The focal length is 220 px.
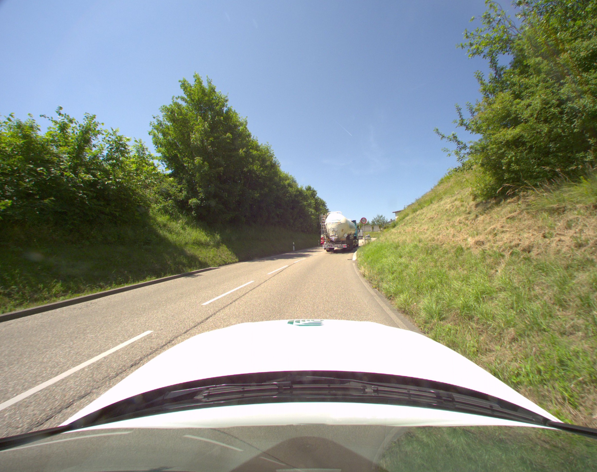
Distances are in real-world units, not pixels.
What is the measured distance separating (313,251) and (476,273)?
20551 mm

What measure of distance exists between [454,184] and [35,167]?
16.7 meters

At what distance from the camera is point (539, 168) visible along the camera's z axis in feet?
15.4

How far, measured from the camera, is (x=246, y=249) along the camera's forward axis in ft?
60.8

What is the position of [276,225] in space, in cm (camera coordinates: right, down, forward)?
(-391, -130, 3313)

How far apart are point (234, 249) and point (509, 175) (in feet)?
51.1

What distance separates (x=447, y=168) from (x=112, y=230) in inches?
483

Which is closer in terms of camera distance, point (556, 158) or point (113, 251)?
point (556, 158)

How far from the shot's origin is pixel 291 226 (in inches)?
1517

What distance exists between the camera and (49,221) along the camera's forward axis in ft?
25.7

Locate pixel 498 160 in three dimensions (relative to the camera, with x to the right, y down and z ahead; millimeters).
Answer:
(4955, -1842, 5661)

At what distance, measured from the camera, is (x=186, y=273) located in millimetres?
9692

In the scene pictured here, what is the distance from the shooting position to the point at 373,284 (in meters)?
7.01

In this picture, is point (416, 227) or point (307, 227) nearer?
point (416, 227)

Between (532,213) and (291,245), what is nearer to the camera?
(532,213)

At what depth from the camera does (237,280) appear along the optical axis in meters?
8.26

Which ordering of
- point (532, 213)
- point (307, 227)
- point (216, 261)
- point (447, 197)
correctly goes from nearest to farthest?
point (532, 213) → point (447, 197) → point (216, 261) → point (307, 227)

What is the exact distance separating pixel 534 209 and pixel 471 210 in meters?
2.45

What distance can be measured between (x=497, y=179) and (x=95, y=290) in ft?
38.4

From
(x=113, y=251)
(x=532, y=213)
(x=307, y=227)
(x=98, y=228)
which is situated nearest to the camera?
(x=532, y=213)

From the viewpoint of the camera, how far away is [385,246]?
10.7 metres

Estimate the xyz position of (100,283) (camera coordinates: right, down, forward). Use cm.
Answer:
(-659, 158, 730)

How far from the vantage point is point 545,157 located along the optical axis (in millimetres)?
4655
